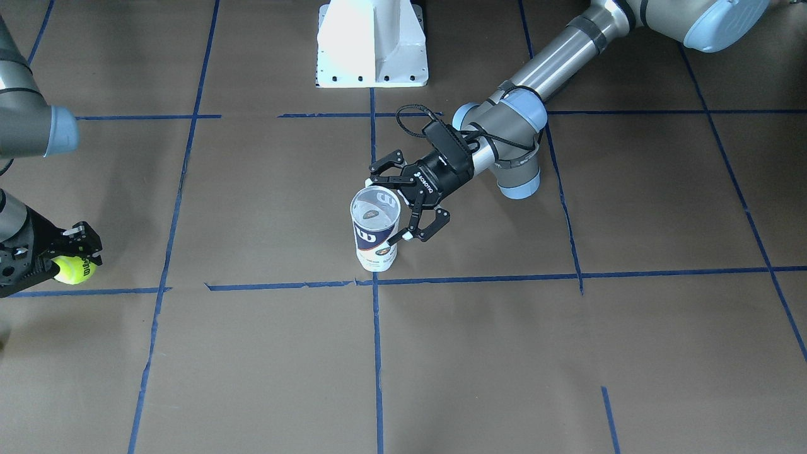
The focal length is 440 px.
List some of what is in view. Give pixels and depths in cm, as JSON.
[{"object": "white pedestal column base", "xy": [361, 43], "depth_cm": 99.8}]
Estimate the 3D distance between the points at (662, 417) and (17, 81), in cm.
116.3
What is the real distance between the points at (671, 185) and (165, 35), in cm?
124.0
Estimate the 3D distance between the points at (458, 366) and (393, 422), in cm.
14.8
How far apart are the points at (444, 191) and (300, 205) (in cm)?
35.1
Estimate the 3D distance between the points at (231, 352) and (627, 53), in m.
1.160
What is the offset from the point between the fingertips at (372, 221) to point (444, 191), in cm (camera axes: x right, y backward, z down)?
11.1, 1.6, -4.5
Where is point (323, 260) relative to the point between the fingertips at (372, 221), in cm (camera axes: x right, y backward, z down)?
-10.9, -16.0, 7.3
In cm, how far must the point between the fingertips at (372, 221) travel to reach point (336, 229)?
20.8
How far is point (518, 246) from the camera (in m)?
0.882
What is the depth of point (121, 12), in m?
1.081
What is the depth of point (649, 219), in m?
0.919
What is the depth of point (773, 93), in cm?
108.3
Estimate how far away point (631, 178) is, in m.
0.961
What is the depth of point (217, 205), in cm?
88.5
